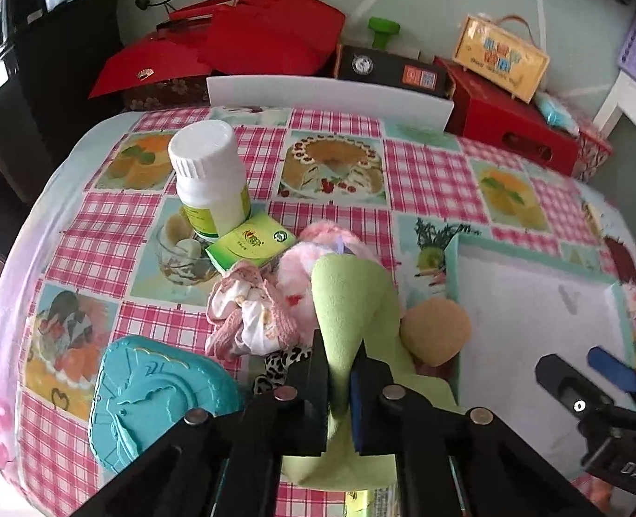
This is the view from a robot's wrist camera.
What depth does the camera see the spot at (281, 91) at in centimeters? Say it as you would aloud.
Thirty-nine centimetres.

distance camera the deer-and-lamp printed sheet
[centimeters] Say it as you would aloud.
Not in view.

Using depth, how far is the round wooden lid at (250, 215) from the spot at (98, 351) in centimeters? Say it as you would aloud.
Not in frame.

